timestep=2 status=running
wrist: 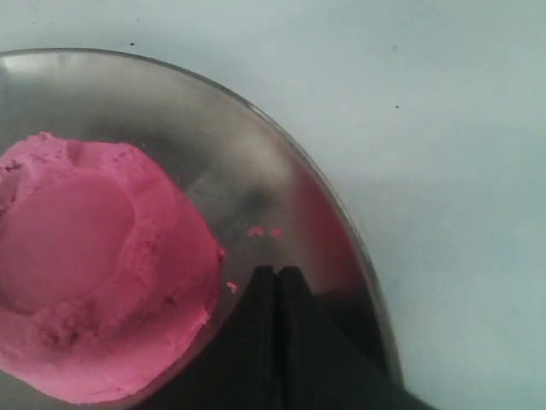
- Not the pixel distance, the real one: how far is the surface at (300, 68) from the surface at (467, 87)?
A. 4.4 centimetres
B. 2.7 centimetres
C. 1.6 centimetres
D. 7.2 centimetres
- D
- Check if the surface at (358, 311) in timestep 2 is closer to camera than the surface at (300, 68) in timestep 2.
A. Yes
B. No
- A
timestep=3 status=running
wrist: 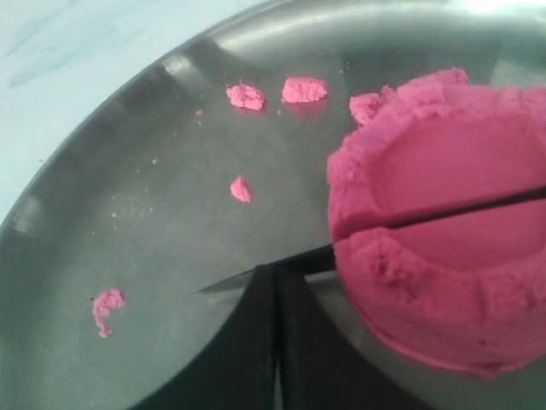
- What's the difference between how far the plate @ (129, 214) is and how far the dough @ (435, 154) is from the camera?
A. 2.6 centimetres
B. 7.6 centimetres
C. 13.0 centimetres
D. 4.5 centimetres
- D
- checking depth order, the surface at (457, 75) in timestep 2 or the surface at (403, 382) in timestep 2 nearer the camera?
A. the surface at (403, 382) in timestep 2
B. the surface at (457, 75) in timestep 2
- A
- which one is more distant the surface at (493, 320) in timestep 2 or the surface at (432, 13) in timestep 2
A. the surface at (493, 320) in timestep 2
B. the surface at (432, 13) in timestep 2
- B
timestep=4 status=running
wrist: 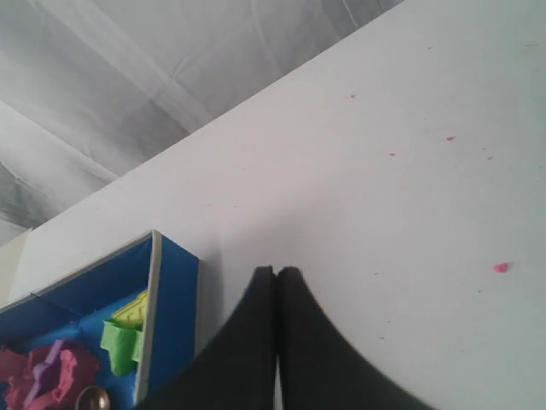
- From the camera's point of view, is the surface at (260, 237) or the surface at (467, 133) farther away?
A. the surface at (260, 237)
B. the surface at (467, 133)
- A
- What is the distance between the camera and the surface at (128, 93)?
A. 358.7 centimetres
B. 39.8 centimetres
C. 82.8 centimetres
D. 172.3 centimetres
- C
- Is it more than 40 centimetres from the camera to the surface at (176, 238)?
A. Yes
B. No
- A
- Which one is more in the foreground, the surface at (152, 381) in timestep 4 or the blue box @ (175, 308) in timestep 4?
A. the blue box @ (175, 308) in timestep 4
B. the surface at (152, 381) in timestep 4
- B
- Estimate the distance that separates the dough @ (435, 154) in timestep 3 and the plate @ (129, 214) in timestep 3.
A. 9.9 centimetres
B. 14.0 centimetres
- A
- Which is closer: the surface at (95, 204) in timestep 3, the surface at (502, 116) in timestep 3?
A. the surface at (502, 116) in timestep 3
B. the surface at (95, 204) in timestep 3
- A
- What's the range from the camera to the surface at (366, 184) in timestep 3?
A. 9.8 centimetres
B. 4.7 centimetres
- A
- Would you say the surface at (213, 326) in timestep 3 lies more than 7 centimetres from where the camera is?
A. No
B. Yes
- B
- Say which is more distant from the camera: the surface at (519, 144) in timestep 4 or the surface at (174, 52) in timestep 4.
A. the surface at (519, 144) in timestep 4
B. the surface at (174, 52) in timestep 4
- B
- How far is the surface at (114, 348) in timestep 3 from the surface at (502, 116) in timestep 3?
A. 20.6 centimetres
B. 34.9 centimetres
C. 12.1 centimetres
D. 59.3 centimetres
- C
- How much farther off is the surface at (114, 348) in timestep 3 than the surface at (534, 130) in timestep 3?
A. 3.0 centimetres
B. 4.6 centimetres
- A
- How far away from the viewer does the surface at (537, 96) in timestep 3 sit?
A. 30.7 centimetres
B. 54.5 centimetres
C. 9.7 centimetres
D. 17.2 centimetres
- C
